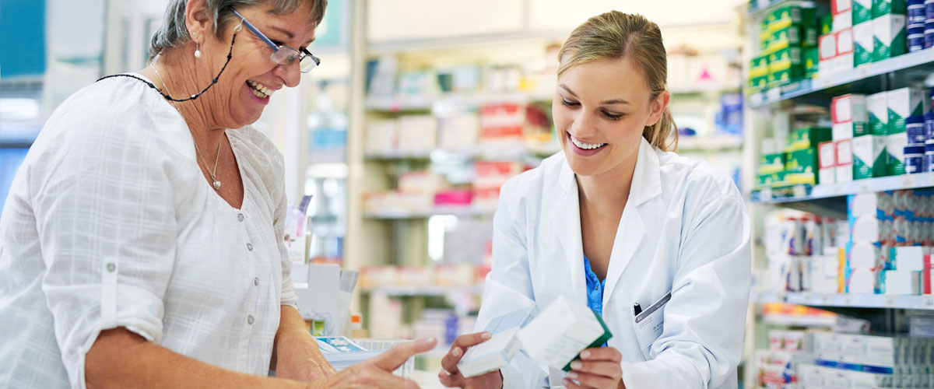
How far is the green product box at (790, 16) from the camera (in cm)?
291.4
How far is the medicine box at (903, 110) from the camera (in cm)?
246.3
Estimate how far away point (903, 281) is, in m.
2.393
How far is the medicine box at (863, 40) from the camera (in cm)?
255.5
